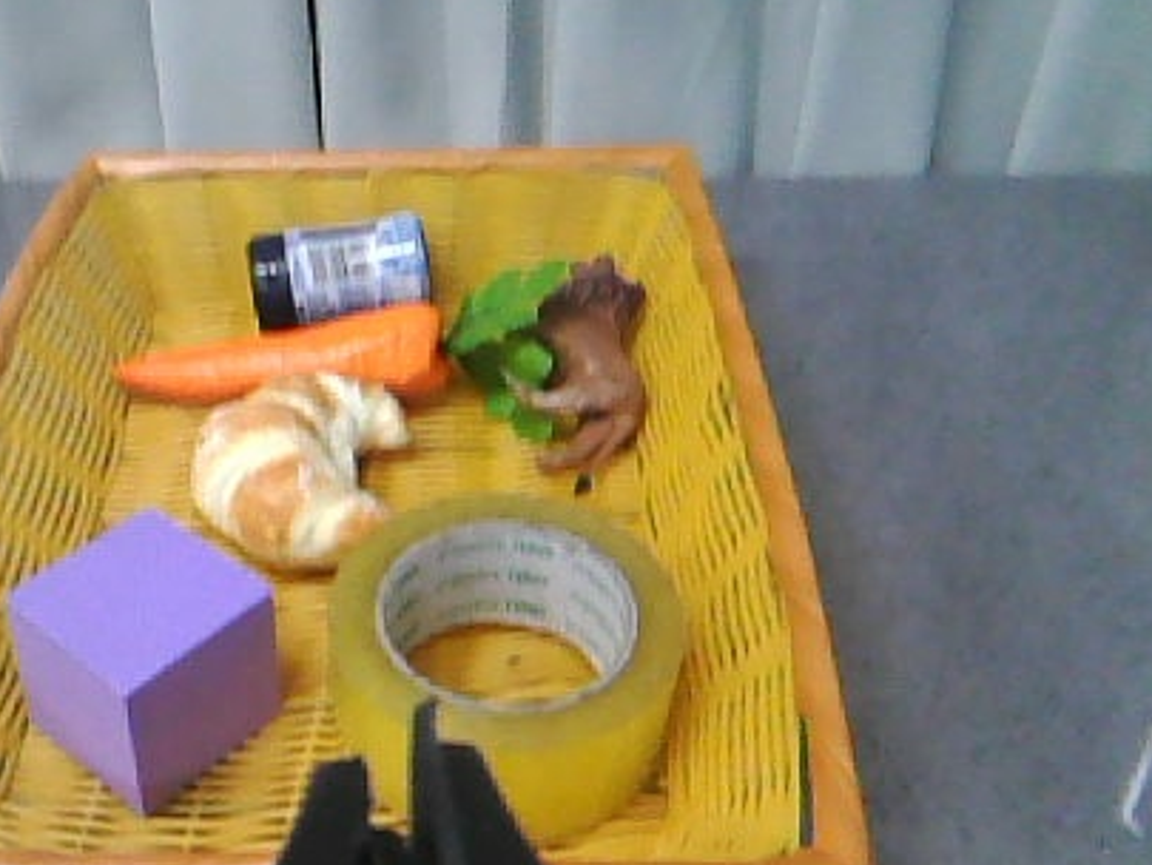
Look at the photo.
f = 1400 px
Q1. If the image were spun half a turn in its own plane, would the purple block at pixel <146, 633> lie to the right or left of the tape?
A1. right

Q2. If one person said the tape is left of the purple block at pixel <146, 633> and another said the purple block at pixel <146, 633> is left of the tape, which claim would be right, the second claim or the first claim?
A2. the second claim

